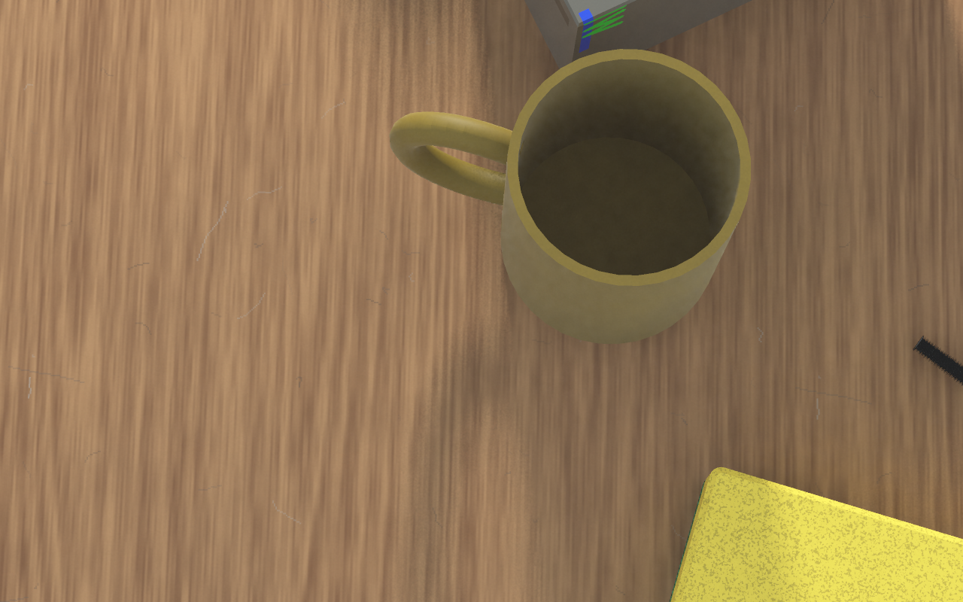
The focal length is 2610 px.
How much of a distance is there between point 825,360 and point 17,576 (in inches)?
10.17

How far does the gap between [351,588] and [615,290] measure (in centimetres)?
13.6

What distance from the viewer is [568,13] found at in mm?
773

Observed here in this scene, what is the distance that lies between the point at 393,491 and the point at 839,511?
136mm

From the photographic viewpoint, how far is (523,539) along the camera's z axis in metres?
0.802

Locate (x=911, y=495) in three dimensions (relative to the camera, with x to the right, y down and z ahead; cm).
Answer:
(13.3, 6.0, 80.6)

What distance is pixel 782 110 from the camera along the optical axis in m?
0.830

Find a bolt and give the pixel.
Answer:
[940,359]

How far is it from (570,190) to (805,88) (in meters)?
0.083

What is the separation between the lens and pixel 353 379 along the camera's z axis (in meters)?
0.811

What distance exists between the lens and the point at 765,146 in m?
0.828

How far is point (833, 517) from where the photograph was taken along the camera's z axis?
77.9 centimetres

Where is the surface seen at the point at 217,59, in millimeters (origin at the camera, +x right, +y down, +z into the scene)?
(-84, -77, 831)

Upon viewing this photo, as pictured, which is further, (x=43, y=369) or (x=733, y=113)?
(x=43, y=369)

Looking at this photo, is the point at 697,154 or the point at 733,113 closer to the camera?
the point at 733,113

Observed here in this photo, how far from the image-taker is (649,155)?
2.698ft

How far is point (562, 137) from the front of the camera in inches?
31.77

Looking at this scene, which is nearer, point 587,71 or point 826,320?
point 587,71
